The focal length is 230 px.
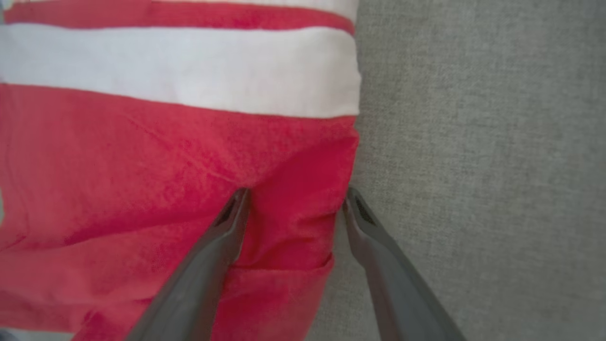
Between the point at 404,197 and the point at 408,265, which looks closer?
the point at 408,265

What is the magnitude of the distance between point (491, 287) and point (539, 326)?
2.3 cm

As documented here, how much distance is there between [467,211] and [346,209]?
44 millimetres

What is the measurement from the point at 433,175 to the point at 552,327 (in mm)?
72

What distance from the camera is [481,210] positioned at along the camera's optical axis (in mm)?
84

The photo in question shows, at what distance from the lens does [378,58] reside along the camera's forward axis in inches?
3.64

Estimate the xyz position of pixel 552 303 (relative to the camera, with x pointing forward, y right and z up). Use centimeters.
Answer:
(8.0, 9.2, -4.9)

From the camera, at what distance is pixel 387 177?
9.2 centimetres

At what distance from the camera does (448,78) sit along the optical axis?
8.6 centimetres

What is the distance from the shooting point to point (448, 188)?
8.7cm

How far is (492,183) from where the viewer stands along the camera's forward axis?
83mm

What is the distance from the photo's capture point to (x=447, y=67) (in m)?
0.086

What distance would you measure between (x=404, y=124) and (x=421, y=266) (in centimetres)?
5.6

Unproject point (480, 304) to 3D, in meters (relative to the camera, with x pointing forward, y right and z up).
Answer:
(0.086, 0.068, -0.052)

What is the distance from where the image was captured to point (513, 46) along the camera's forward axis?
0.081m

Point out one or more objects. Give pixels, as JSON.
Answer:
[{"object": "red cloth", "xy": [142, 156]}]

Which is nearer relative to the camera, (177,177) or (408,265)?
(408,265)
